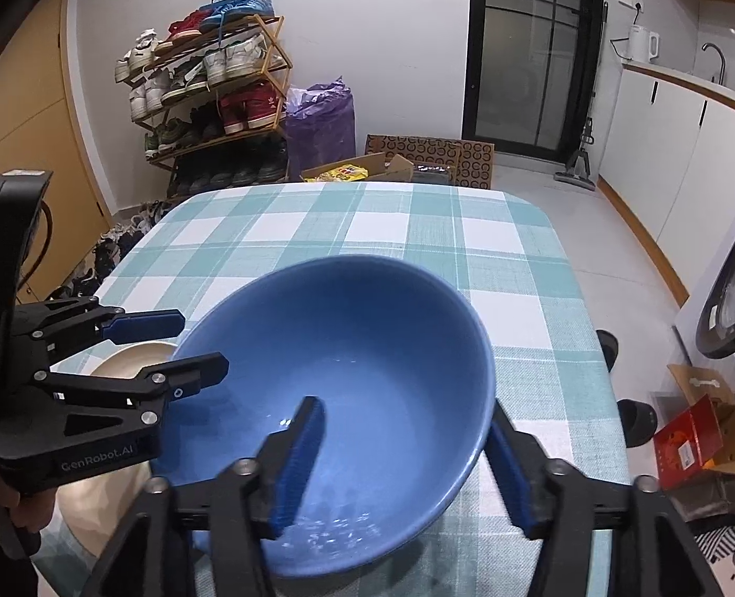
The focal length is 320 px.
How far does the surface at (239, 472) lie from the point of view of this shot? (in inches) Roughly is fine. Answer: 3 inches
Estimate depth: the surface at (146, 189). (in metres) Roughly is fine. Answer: 1.53 metres
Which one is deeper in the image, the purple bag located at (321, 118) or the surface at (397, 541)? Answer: the purple bag located at (321, 118)
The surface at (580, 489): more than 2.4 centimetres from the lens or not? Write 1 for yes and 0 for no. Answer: 1
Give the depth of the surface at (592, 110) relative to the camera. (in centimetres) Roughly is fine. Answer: 128 centimetres
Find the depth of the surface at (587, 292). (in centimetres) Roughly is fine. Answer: 94 centimetres
